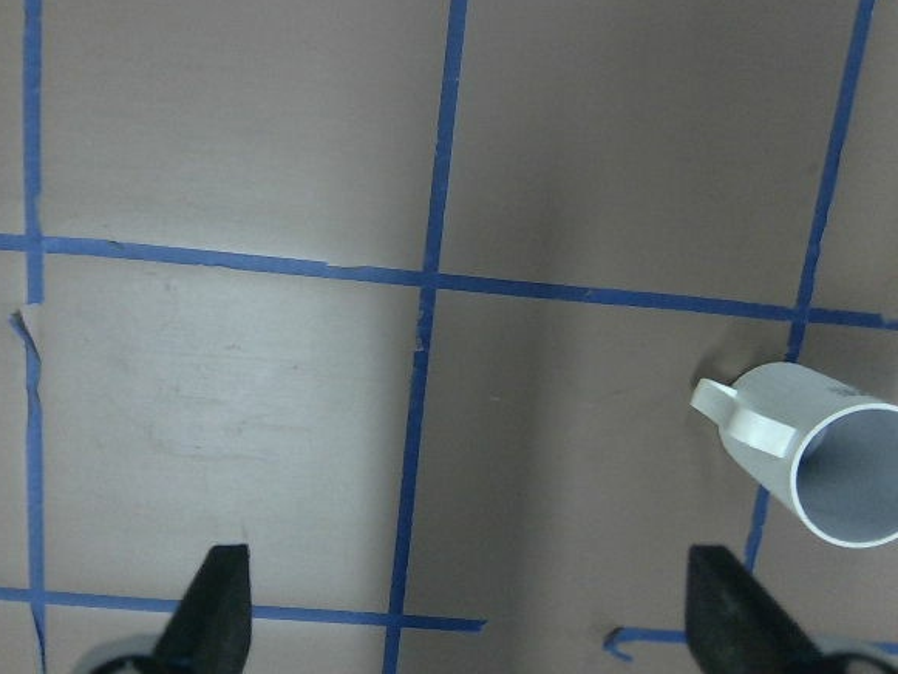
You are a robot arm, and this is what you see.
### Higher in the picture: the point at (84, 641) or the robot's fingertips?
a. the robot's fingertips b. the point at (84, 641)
a. the robot's fingertips

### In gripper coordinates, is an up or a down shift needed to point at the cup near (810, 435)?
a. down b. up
a. down

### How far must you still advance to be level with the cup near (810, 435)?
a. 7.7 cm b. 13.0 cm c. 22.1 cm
c. 22.1 cm

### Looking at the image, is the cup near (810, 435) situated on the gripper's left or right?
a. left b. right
b. right

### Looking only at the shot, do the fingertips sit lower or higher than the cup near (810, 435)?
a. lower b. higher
a. lower

